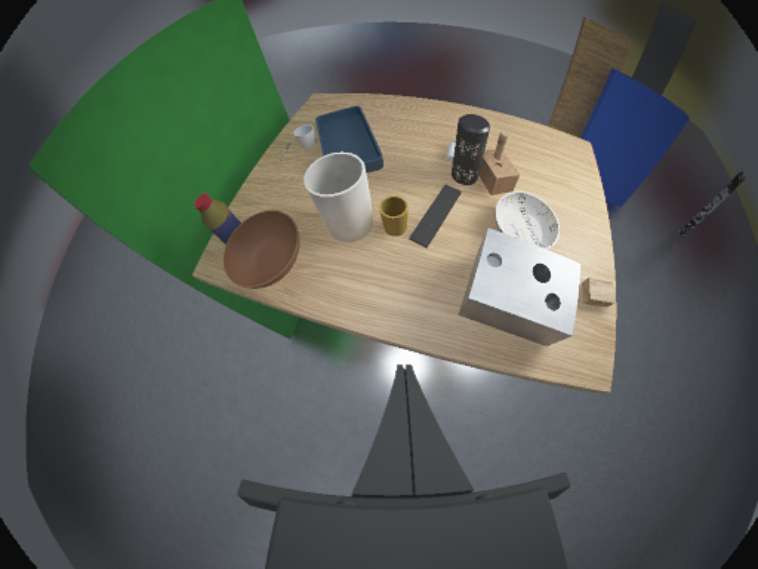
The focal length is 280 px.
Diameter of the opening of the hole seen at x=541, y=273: 3 centimeters
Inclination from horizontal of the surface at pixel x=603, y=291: 0°
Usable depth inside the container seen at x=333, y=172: 12 centimeters
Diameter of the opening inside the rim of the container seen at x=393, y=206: 4 centimeters
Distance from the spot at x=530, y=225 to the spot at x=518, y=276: 17 centimeters
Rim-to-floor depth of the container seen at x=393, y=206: 5 centimeters
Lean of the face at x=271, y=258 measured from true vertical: 90°
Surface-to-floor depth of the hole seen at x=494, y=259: 1 centimeter
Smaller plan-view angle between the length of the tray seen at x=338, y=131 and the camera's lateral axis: 75°
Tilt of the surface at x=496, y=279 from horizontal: 0°
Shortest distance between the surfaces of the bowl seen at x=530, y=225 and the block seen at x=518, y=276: 2 centimeters
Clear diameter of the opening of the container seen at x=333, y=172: 8 centimeters
